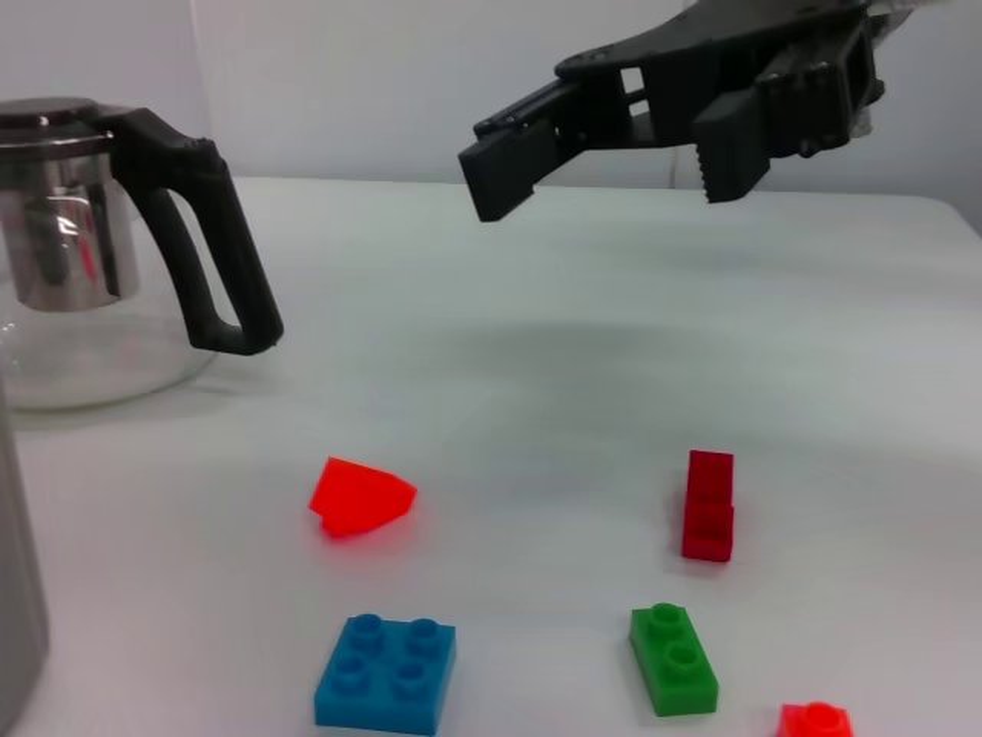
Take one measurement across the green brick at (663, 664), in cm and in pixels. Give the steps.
Real span ≈ 1.7 cm
Edge pixels: (642, 672), (701, 651)
Span in the image = √((701 - 642)² + (672 - 651)²) = 63 px
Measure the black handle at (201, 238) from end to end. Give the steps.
Real span ≈ 11.0 cm
Edge pixels: (142, 109), (254, 354)
Span in the image = √((254 - 142)² + (354 - 109)²) = 269 px
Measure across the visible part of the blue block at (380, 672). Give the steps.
Real span ≈ 3.2 cm
Edge pixels: (325, 668), (449, 679)
Span in the image = √((449 - 325)² + (679 - 668)²) = 124 px
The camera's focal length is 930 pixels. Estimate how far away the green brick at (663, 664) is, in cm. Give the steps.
Depth = focal length × real span / span in the image = 930 × 1.7 / 63 = 25.1 cm
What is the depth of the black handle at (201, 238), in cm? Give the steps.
Depth = focal length × real span / span in the image = 930 × 11.0 / 269 = 38.0 cm
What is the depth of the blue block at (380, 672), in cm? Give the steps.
Depth = focal length × real span / span in the image = 930 × 3.2 / 124 = 24.0 cm
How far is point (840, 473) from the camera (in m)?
0.350
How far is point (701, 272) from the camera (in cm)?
56.2
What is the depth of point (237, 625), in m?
0.280
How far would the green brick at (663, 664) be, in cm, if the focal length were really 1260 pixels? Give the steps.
Depth = focal length × real span / span in the image = 1260 × 1.7 / 63 = 34.0 cm
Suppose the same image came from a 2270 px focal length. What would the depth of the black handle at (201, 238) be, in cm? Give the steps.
Depth = focal length × real span / span in the image = 2270 × 11.0 / 269 = 92.8 cm
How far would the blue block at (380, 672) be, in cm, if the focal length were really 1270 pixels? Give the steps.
Depth = focal length × real span / span in the image = 1270 × 3.2 / 124 = 32.8 cm
